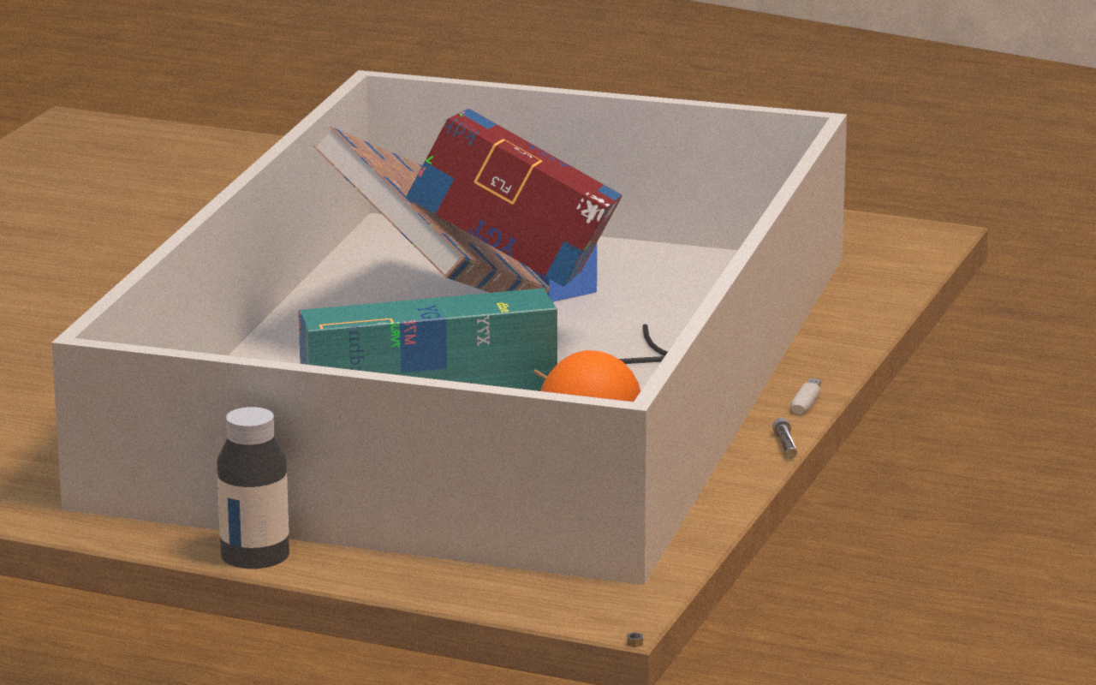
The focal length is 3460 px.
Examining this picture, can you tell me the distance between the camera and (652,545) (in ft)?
7.206

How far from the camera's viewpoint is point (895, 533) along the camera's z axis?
150.28 inches

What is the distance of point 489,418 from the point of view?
2.176 metres

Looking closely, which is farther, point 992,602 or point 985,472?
point 985,472

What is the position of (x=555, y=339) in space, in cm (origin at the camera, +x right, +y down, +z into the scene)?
(0.5, -0.2, 237.7)

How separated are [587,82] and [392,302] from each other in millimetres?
2955

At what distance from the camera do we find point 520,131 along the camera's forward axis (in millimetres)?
2747

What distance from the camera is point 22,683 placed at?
3496mm

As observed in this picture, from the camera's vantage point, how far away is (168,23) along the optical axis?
18.356 feet

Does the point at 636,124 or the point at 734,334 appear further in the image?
the point at 636,124

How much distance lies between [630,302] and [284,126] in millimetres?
2545

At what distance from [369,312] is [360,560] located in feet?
0.696

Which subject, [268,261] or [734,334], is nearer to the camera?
[734,334]

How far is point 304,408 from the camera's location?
2212mm

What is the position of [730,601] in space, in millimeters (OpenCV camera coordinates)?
(194, 274, 3664)

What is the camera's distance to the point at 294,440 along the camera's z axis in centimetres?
222.2

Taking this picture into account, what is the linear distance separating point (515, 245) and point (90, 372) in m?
0.347
